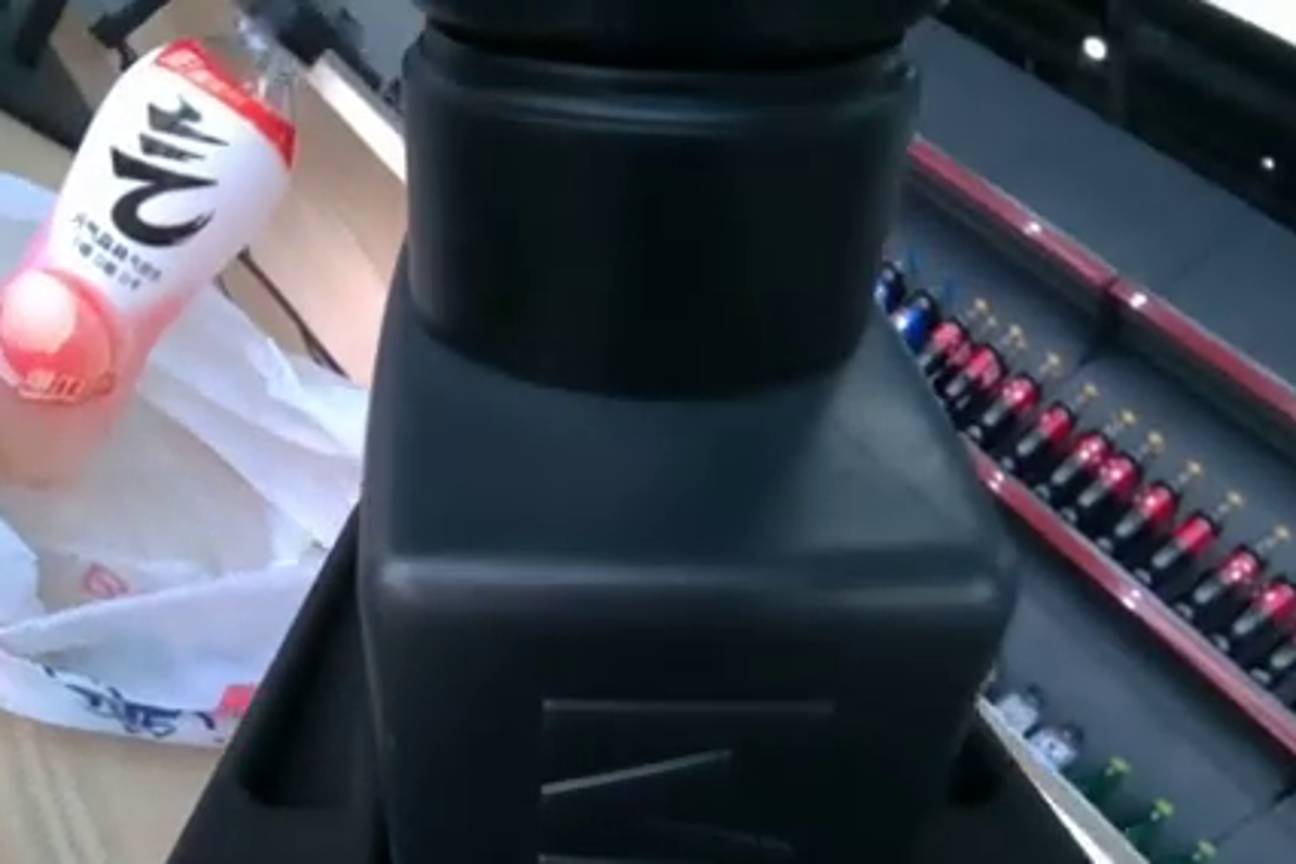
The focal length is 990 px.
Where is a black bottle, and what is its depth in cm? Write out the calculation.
Location: (1175, 558)
Edge pixels: (1146, 583), (1239, 495)
Span in the image = sqrt((1239 - 1146)^2 + (583 - 495)^2) = 128 px
Real span: about 23.8 cm
Distance from the camera = focal length * real span / span in the image = 990 * 23.8 / 128 = 184.1 cm
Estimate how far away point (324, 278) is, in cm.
78.6
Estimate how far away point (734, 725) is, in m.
0.061
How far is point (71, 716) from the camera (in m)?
0.294
